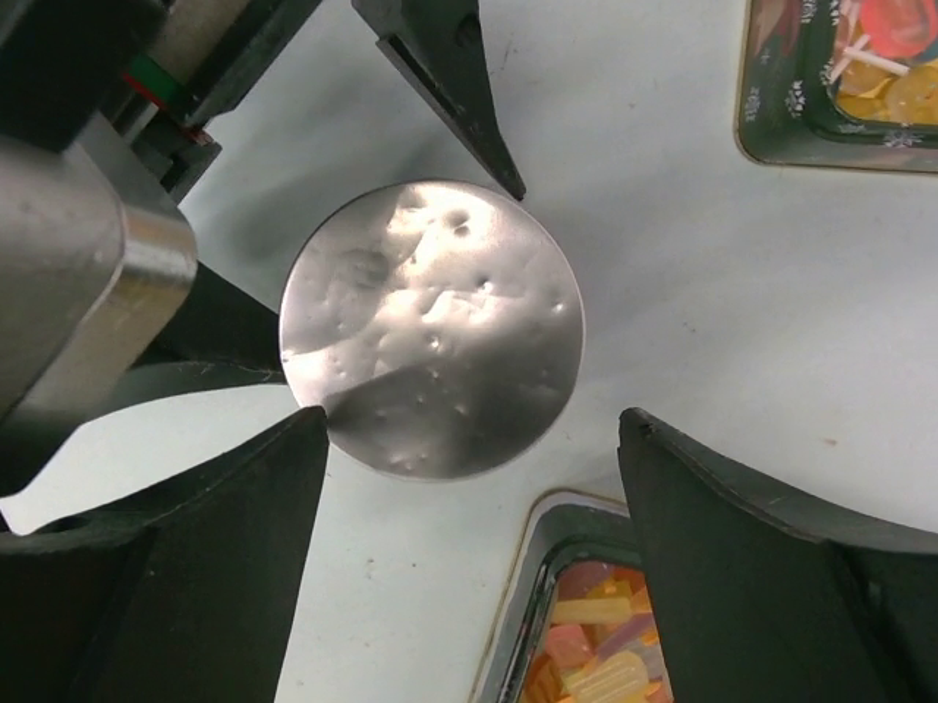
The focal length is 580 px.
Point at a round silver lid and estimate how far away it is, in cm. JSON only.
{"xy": [431, 311], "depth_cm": 15.0}
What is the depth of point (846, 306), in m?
0.215
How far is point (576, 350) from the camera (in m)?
0.151
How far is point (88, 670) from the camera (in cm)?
6.4
